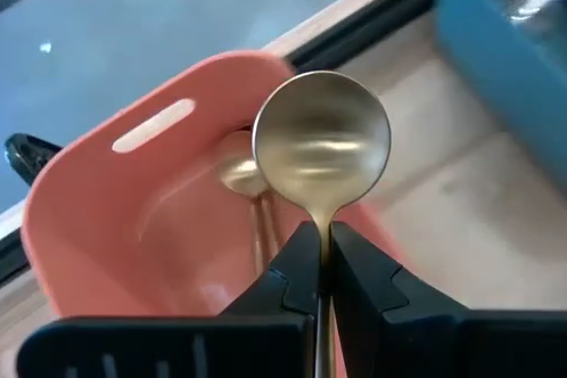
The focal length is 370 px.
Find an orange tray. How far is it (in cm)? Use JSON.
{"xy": [136, 229], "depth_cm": 22.7}
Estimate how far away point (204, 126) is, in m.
0.21
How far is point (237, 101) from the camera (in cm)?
19.8
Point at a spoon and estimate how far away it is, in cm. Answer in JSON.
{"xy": [321, 134], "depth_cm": 10.2}
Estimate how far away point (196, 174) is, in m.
0.24
